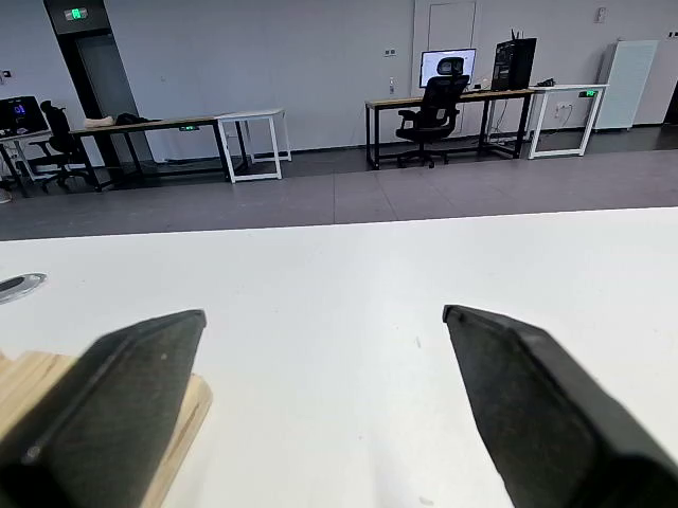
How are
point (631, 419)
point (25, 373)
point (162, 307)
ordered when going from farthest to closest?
point (162, 307) → point (25, 373) → point (631, 419)

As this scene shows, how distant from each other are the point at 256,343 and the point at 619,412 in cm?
21.0

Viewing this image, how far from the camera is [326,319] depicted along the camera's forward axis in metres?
0.25

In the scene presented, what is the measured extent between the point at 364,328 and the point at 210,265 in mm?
192

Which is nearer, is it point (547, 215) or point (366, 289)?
point (366, 289)

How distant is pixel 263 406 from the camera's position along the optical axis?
0.19 m

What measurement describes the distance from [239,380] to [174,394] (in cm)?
13.0

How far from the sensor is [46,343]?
9.95 inches

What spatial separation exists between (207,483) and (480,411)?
0.450 ft

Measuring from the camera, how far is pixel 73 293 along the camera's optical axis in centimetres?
31.6

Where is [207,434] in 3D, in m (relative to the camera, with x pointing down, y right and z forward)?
(0.085, -0.069, 0.174)

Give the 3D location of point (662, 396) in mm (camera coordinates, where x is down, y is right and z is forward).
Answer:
(65, 181, 174)

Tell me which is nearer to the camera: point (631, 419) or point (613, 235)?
point (631, 419)

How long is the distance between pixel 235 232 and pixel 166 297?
14.0 centimetres

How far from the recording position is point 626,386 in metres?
0.18

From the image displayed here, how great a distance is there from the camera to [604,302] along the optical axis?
24.5cm

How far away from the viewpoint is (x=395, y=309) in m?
0.25

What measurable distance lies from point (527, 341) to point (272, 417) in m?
0.15

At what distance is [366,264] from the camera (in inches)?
12.45

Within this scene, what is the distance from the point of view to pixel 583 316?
0.23 metres

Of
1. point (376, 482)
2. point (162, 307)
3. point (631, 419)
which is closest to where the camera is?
point (631, 419)

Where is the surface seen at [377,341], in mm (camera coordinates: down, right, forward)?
(44, 29, 224)

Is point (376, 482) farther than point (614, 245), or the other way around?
point (614, 245)
